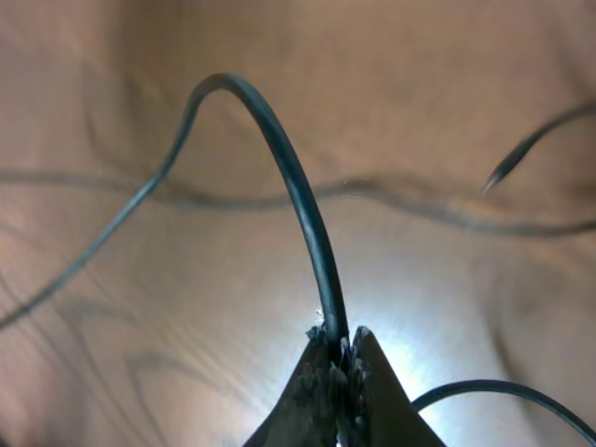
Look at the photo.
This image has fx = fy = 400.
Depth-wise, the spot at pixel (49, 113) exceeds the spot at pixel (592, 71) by 23.6 centimetres.
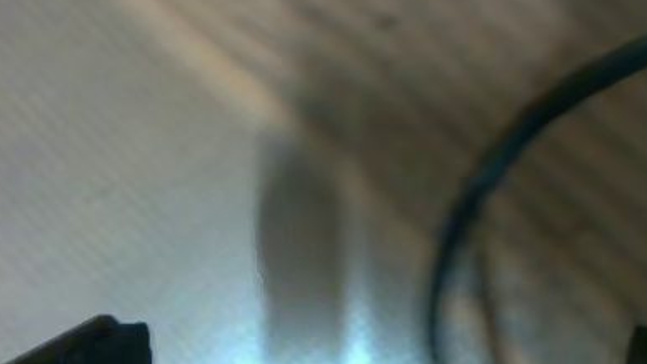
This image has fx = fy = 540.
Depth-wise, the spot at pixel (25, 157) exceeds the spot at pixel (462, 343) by 2.5 centimetres.
